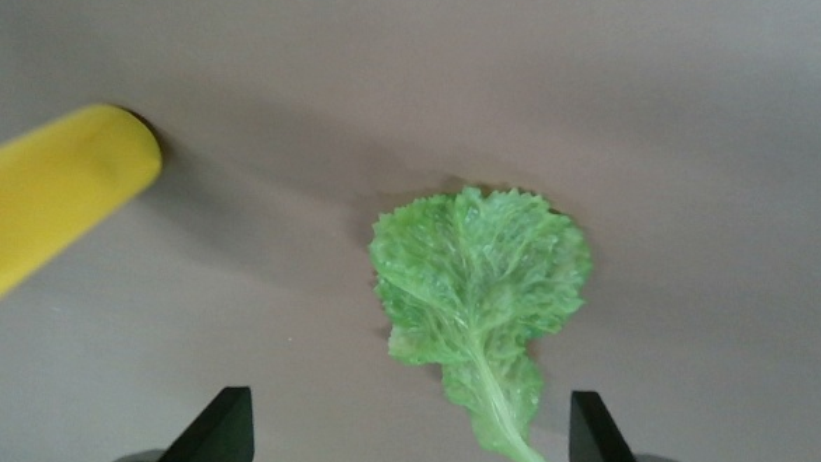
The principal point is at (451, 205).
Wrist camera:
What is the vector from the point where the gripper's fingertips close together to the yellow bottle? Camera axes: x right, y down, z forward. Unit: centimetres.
-14.9, -7.4, 6.1

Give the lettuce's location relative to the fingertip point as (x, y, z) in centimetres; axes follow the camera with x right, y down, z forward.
2.5, -2.6, 10.7

